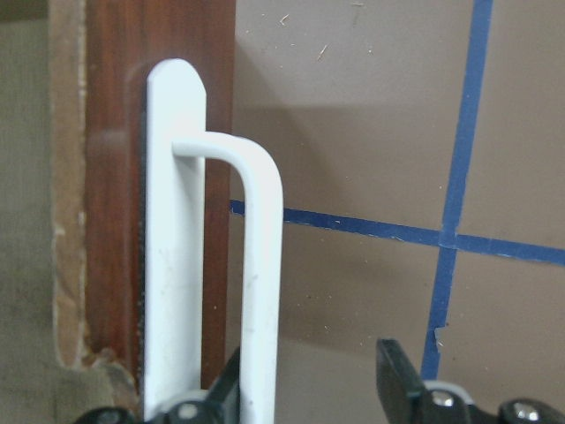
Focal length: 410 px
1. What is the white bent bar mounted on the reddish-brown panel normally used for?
Pulling something open or shut
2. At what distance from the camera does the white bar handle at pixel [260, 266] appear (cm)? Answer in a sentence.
The camera sees the white bar handle at pixel [260, 266] at a depth of 13.4 centimetres.
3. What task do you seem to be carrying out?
You seem to be reaching to grip a white handle, perhaps to pull it.
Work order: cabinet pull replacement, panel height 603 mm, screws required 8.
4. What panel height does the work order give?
603 mm
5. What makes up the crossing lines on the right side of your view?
They are strips of blue tape stuck on the brown surface.
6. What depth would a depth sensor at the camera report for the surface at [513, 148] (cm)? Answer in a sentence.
From the viewpoint of this photo, the surface at [513, 148] is 22.8 centimetres away.
